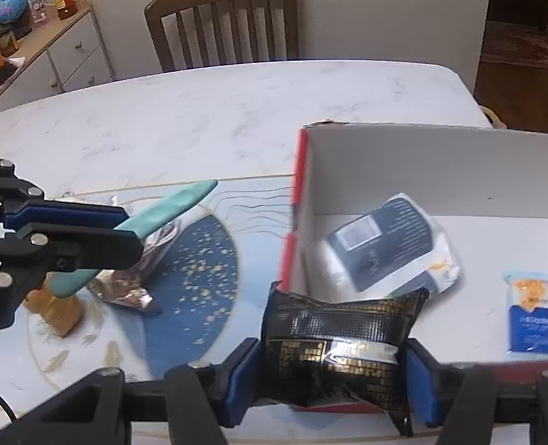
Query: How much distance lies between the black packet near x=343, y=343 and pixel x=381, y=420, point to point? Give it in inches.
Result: 6.2 inches
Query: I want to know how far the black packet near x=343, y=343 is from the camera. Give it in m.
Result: 0.114 metres
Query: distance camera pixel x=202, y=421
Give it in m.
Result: 0.069 metres
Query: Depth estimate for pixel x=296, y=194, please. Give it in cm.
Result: 25.6 centimetres
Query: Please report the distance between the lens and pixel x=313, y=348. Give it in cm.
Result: 11.6 centimetres
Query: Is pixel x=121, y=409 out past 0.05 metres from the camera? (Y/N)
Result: Y
